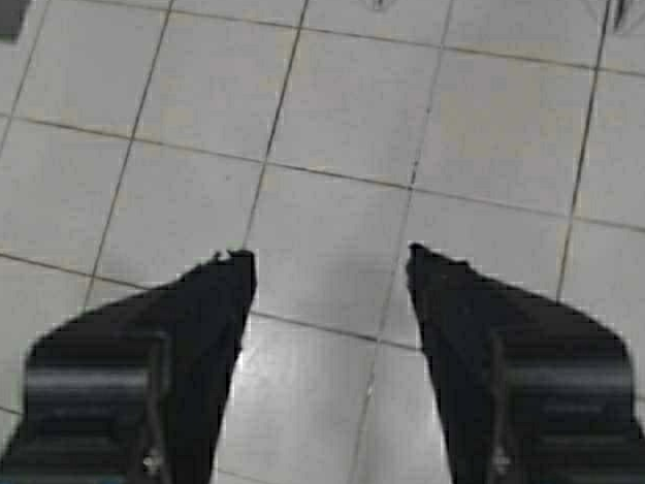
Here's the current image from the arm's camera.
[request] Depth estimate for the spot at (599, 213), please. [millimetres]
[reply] The spot at (599, 213) sits about 1142 millimetres away.
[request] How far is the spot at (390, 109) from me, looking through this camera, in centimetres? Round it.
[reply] About 121 centimetres.
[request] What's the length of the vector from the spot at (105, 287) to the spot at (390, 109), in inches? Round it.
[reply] My estimate is 24 inches.
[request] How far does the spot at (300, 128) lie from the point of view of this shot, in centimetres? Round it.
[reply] Maybe 122 centimetres.
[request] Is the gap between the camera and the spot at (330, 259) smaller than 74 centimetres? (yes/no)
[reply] no
